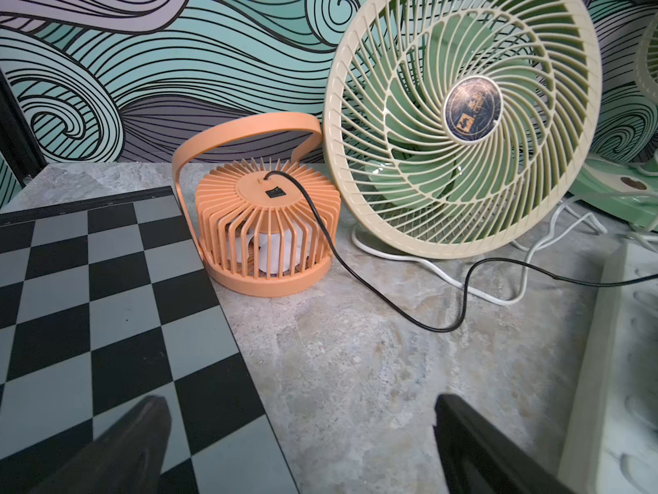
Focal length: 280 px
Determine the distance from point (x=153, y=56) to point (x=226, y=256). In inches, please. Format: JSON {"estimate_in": 12}
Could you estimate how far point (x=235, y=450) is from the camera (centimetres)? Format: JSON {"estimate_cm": 12}
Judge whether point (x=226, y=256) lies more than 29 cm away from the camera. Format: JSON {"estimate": false}
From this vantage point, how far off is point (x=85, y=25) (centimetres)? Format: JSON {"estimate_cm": 30}
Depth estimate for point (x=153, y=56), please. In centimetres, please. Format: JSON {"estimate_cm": 34}
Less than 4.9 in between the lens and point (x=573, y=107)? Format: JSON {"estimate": false}
